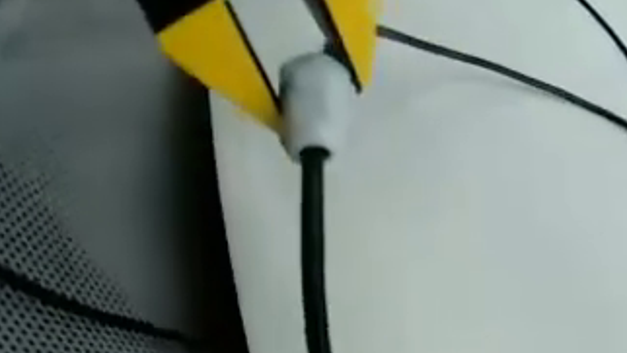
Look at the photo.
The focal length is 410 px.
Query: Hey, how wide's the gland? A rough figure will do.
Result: 2 cm
